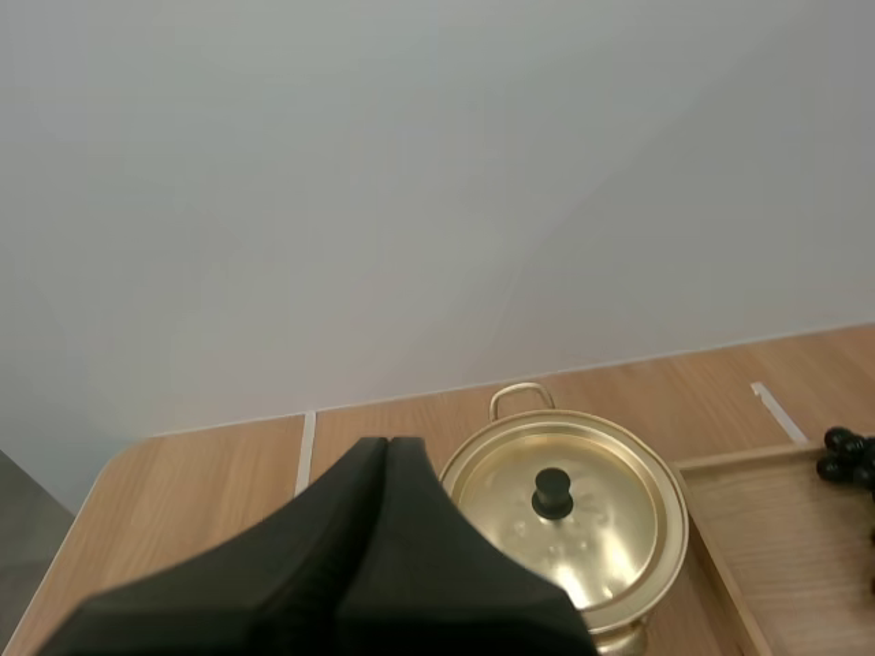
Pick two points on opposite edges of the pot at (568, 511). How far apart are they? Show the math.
True size: about 17.5 cm
Edges: (489, 415), (665, 590)
Size in the image = sqrt((665 - 489)^2 + (590 - 415)^2) = 248 px
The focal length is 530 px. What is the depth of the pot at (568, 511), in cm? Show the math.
Depth = focal length * true size / size in the image = 530 * 17.5 / 248 = 37.4 cm
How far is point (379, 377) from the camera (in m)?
0.551
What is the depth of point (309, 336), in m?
0.511
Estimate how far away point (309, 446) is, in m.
0.534
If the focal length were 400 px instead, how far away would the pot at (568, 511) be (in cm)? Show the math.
Depth = focal length * true size / size in the image = 400 * 17.5 / 248 = 28.2 cm
